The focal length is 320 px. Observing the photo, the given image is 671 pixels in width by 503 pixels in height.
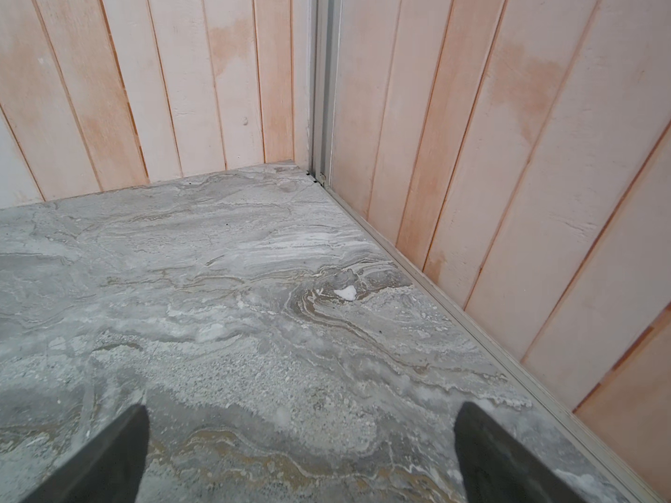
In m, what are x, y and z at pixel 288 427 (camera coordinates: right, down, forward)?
(-0.032, 0.110, 0.211)

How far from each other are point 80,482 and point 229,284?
24.9 cm

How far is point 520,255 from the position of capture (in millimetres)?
297

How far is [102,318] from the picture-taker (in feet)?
0.855

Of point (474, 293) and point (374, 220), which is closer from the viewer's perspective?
point (474, 293)

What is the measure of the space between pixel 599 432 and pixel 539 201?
0.568 ft

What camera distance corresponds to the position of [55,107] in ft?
1.173

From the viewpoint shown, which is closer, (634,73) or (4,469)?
(4,469)

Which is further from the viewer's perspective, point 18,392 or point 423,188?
point 423,188

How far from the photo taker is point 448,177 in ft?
1.129

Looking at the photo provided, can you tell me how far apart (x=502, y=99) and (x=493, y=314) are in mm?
187

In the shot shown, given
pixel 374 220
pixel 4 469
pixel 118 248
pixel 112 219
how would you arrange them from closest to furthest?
1. pixel 4 469
2. pixel 118 248
3. pixel 112 219
4. pixel 374 220

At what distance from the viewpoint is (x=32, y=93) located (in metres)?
0.340

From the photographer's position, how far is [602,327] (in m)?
0.257

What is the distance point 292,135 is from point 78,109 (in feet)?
0.999

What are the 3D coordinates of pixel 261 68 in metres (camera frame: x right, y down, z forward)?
(-0.113, -0.260, 0.458)

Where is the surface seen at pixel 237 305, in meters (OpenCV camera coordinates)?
(-0.093, 0.047, 0.287)

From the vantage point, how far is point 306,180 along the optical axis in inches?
19.31

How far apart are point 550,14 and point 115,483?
33.7 centimetres

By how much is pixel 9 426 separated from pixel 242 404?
15.3 cm

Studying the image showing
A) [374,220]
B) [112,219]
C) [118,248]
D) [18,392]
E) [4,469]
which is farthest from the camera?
[374,220]

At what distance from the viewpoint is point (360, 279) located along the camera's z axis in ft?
1.071

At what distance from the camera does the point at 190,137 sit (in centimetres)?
45.4
